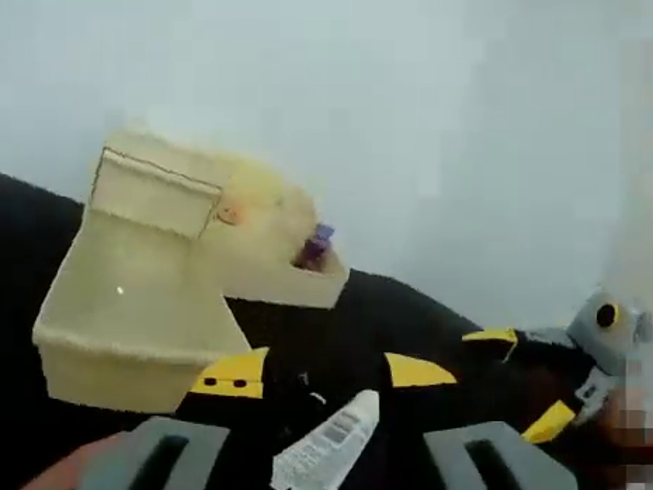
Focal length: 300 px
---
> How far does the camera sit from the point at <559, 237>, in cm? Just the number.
49.3
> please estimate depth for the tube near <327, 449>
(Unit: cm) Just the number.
15.2
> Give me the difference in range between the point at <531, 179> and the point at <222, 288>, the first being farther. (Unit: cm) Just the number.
23.0
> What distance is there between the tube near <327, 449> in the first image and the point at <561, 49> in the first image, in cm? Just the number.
94.8
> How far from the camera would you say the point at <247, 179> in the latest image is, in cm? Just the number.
41.7
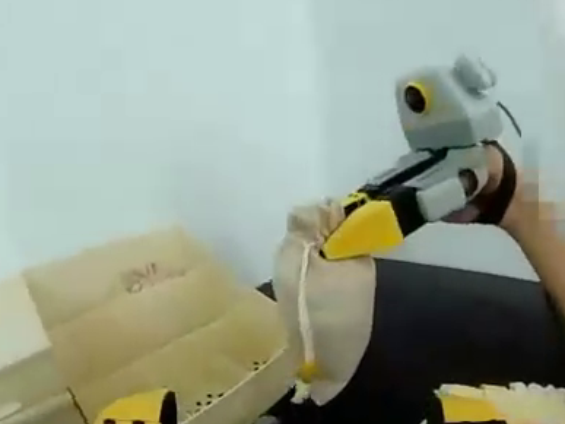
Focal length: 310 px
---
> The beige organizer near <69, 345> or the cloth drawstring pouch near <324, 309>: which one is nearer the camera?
cloth drawstring pouch
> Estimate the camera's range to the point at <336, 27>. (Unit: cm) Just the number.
59.6
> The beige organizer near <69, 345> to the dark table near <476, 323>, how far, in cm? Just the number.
46.9
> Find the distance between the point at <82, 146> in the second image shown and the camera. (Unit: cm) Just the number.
30.1
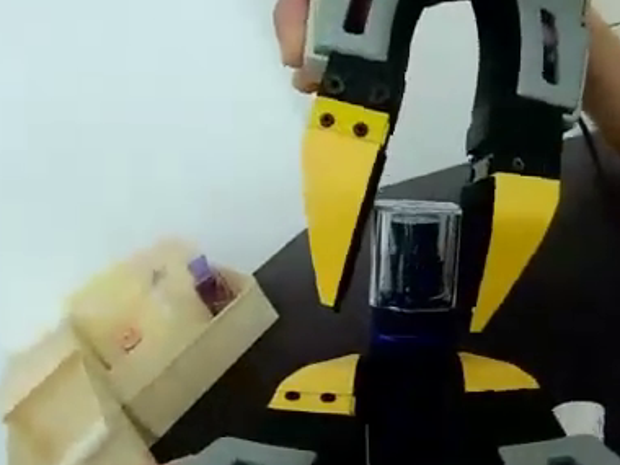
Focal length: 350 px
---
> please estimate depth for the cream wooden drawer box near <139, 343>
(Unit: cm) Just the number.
35.4
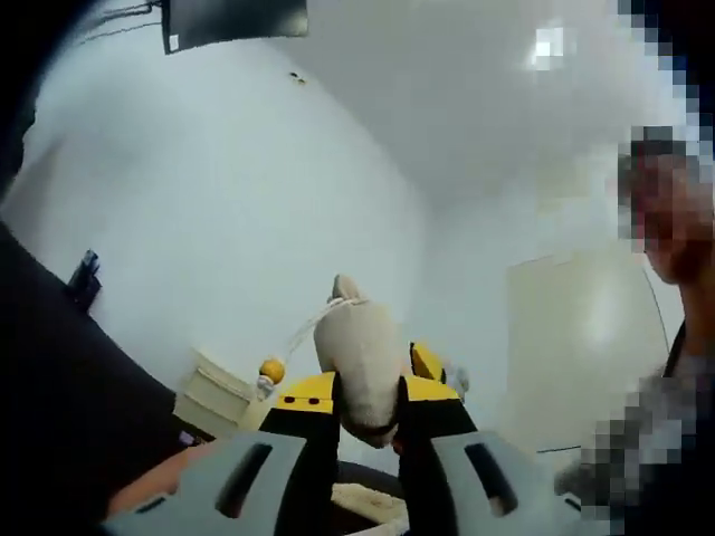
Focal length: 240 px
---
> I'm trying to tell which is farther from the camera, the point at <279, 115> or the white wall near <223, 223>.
point at <279, 115>
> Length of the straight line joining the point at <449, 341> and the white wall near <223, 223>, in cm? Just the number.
94.2
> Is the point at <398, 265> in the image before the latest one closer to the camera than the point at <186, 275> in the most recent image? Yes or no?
Yes.
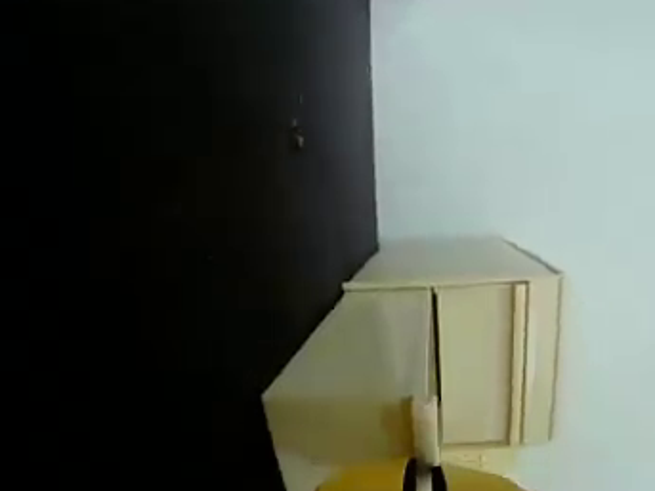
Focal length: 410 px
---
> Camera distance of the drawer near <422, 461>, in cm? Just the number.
10.6
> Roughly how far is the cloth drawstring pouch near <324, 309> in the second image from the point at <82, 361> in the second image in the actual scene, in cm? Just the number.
22.1
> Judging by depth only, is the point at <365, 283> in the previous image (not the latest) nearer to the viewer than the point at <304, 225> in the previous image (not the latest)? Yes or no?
No.
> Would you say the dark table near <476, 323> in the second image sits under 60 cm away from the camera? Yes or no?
Yes.
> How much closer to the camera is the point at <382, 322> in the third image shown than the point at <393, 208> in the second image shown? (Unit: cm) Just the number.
7.7
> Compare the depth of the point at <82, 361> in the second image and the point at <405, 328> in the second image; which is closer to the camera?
point at <82, 361> in the second image
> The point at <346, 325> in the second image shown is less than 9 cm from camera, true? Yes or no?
No.
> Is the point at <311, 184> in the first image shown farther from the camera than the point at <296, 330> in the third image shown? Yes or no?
Yes.
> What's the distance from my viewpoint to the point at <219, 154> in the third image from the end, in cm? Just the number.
61.0
